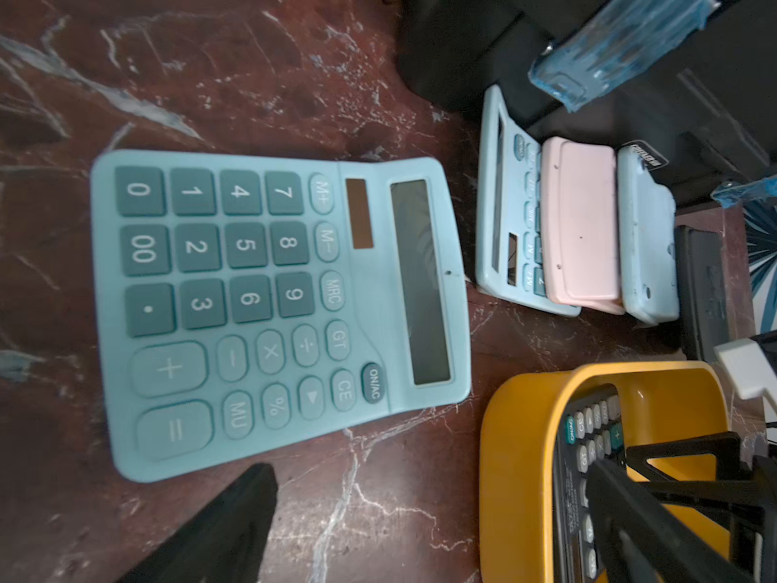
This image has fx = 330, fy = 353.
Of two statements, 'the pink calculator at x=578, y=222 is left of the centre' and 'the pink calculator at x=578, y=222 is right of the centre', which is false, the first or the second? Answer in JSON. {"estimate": "the first"}
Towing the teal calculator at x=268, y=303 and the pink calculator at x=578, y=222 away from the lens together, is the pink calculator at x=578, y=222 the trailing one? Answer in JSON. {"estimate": "no"}
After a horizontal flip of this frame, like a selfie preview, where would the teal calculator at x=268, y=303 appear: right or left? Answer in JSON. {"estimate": "right"}
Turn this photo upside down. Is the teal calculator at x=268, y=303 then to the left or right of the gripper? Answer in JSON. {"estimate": "right"}
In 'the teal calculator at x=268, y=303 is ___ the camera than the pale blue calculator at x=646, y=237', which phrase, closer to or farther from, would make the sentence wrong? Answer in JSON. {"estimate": "farther from"}
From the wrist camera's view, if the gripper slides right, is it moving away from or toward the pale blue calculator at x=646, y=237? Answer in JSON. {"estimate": "toward"}
